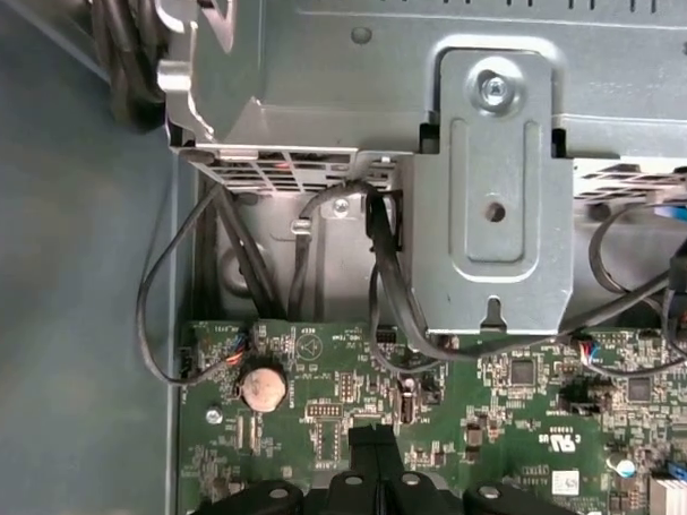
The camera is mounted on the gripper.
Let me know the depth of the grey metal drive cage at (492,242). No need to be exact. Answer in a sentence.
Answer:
The depth is 13 centimetres.
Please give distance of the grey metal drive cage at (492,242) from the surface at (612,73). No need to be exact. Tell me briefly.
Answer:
6 centimetres or so.
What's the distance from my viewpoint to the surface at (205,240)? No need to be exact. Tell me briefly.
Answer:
22 centimetres or so.
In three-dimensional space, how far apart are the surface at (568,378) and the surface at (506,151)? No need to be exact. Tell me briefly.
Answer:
~14 centimetres
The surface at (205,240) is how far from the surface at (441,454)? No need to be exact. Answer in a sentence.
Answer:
The distance is about 15 centimetres.
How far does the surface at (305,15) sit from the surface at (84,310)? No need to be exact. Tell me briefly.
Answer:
About 11 centimetres.
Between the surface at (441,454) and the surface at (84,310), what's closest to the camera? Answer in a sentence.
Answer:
It looks like the surface at (84,310) is nearer.
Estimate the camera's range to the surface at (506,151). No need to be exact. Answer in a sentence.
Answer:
The depth is 13 centimetres.
